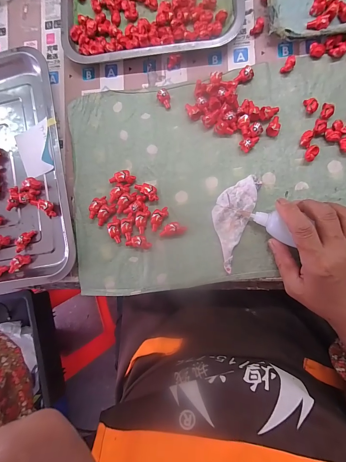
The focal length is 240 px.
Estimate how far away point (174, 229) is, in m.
0.335
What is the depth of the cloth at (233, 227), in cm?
33.1
